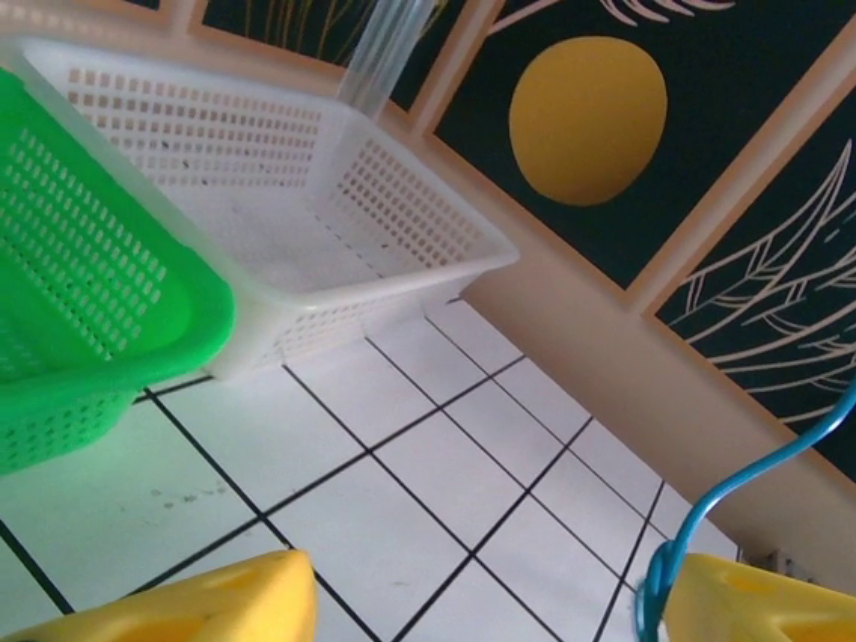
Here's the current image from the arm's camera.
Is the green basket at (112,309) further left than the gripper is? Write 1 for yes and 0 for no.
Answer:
1
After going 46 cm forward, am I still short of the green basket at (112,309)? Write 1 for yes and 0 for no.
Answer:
0
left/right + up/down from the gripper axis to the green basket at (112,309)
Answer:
left: 20.2 cm, down: 4.4 cm
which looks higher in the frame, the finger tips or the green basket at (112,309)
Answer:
the green basket at (112,309)
